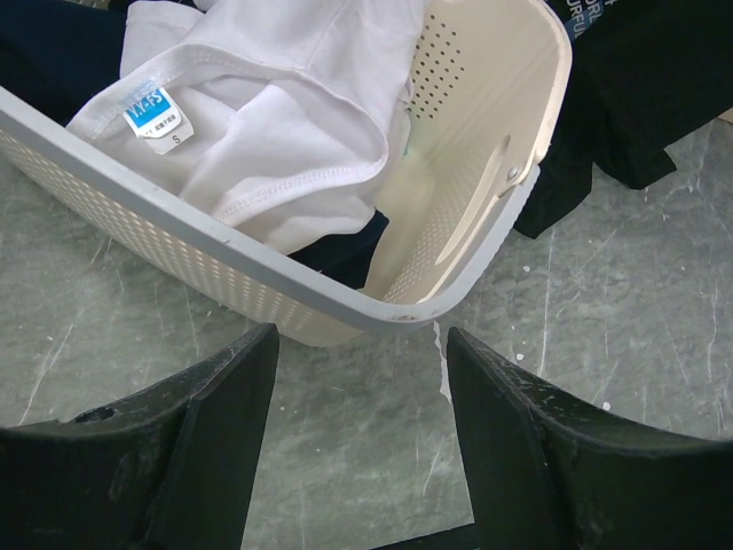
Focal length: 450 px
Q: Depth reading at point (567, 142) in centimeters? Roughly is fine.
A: 50
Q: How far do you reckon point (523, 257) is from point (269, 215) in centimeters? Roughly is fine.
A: 31
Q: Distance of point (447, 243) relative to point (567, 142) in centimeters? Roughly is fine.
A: 29
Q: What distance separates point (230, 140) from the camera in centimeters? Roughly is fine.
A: 24
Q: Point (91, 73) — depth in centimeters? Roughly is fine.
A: 28
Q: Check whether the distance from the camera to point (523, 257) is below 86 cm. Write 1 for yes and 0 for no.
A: 1
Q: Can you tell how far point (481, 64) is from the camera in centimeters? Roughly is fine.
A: 35
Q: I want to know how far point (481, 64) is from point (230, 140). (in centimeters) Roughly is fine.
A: 22
